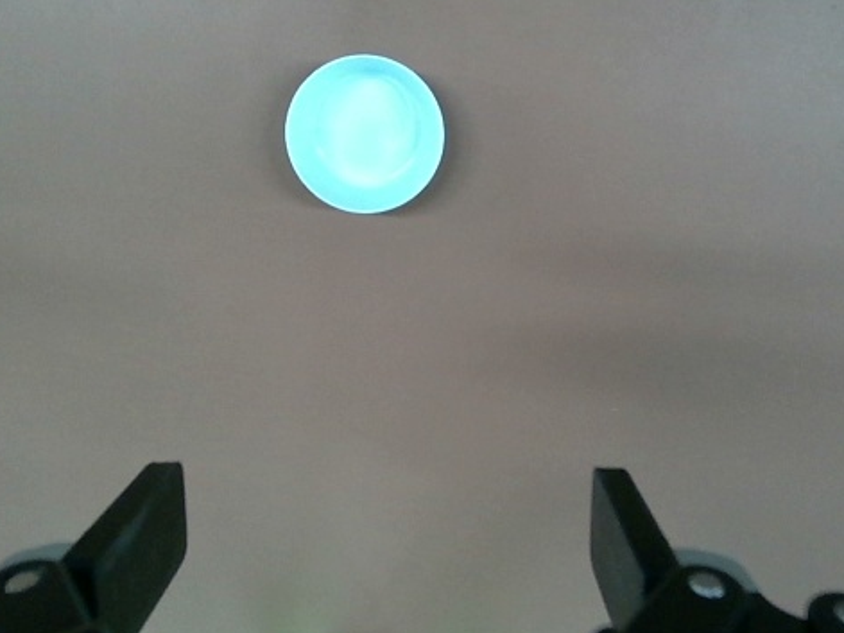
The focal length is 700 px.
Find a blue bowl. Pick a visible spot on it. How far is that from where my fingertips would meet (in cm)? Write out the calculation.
Where the fingertips would meet: pixel (394, 483), depth ≈ 16.4 cm
Blue bowl: pixel (364, 135), depth ≈ 56.5 cm
Forward = object depth − fingertip depth = 56.5 − 16.4 = 40.1 cm
Right of the fingertips ≈ -5.0 cm
Down from the fingertips ≈ -13.7 cm
Total distance = √(forward² + right² + down²) = √(40.1² + (-5.0)² + (-13.7)²) = 42.7 cm
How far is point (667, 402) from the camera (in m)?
0.633
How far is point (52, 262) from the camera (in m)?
0.588
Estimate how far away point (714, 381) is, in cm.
63.0
